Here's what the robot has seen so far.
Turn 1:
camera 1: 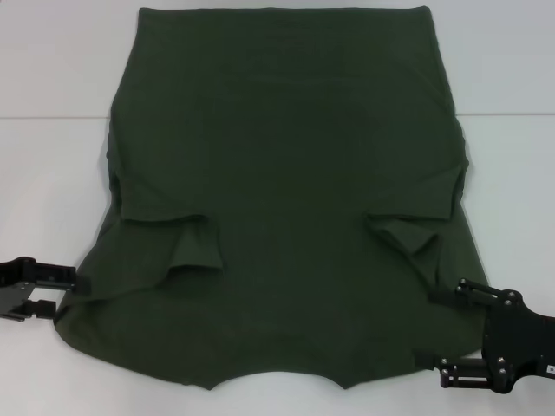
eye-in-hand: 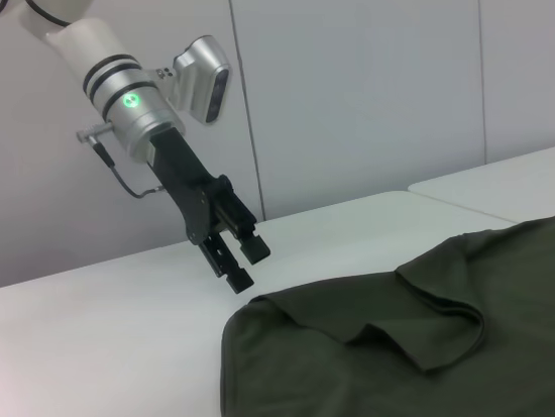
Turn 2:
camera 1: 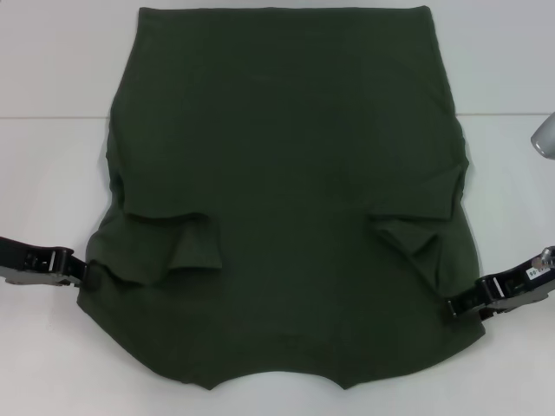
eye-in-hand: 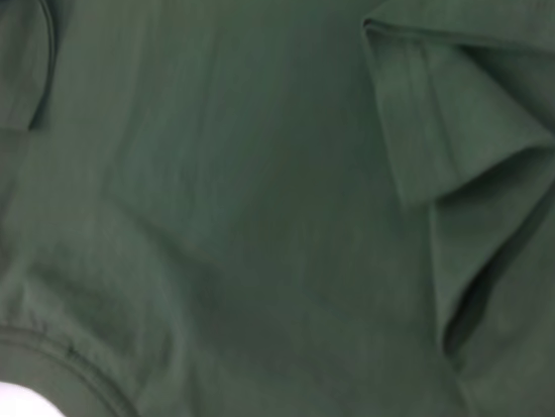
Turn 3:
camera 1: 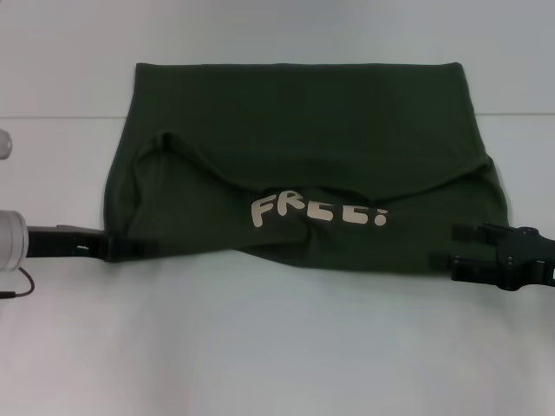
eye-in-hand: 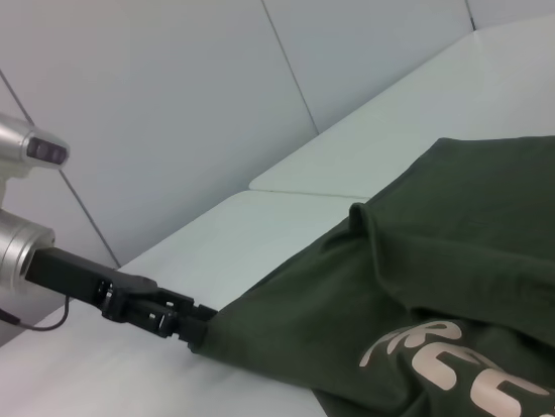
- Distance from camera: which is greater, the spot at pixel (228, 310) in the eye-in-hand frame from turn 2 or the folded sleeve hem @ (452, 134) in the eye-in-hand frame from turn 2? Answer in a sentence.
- Of the spot at pixel (228, 310) in the eye-in-hand frame from turn 2 and the folded sleeve hem @ (452, 134) in the eye-in-hand frame from turn 2, the more distant from the viewpoint is the spot at pixel (228, 310) in the eye-in-hand frame from turn 2.
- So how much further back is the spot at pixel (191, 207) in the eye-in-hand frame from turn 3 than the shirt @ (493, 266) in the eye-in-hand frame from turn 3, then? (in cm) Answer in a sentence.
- The camera's distance to the spot at pixel (191, 207) in the eye-in-hand frame from turn 3 is greater than its distance to the shirt @ (493, 266) in the eye-in-hand frame from turn 3 by 50.1 cm.
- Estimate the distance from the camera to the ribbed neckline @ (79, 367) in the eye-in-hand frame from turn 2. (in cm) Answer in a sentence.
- In camera coordinates, the ribbed neckline @ (79, 367) in the eye-in-hand frame from turn 2 has a depth of 30.0 cm.
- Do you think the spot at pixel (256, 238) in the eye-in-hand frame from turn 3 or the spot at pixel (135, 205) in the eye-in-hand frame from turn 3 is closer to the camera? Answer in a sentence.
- Of the spot at pixel (135, 205) in the eye-in-hand frame from turn 3 and the spot at pixel (256, 238) in the eye-in-hand frame from turn 3, the one nearer the lens is the spot at pixel (256, 238) in the eye-in-hand frame from turn 3.
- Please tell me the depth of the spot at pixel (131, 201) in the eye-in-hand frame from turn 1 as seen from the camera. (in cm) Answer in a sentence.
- The distance between the lens and the spot at pixel (131, 201) in the eye-in-hand frame from turn 1 is 88.0 cm.
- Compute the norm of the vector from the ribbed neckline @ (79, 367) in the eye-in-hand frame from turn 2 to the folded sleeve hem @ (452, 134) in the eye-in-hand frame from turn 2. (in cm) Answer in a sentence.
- The distance from the ribbed neckline @ (79, 367) in the eye-in-hand frame from turn 2 to the folded sleeve hem @ (452, 134) in the eye-in-hand frame from turn 2 is 20.6 cm.
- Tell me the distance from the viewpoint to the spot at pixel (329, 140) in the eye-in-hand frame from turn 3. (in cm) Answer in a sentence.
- The range from the camera to the spot at pixel (329, 140) in the eye-in-hand frame from turn 3 is 98.7 cm.
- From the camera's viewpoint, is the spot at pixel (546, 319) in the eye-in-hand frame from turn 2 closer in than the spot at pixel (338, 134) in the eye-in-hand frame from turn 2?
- yes
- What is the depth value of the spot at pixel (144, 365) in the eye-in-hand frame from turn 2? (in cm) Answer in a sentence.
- In camera coordinates, the spot at pixel (144, 365) in the eye-in-hand frame from turn 2 has a depth of 28.1 cm.
